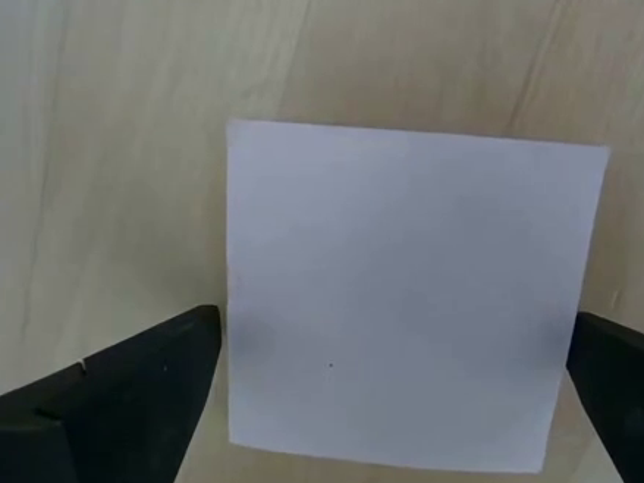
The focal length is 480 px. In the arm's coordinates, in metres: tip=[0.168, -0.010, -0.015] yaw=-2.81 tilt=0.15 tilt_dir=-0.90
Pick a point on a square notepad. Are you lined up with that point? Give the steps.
Square notepad: at (407, 289)
Going straight down, the gripper lands at: (394, 334)
Offset right in the picture ≈ 0.003 m
Offset up in the picture ≈ 0.012 m
Picture right, in the arm's axes = (cos(yaw), sin(yaw)) = (cos(-2.81), sin(-2.81)) = (-0.946, -0.326)
Picture up, in the arm's axes = (-sin(yaw), cos(yaw)) = (0.326, -0.946)
Move = offset right × picture right + offset up × picture up = 0.003 × (-0.946, -0.326) + 0.012 × (0.326, -0.946) = (0.001, -0.012) m
Target = tip + move = (0.168, -0.010) + (0.001, -0.012) = (0.169, -0.022) m
Length of the move = √(0.001² + (-0.012)²) = 0.012 m
Lined up (within 0.02 m)? 0.012 < 0.02, so yes
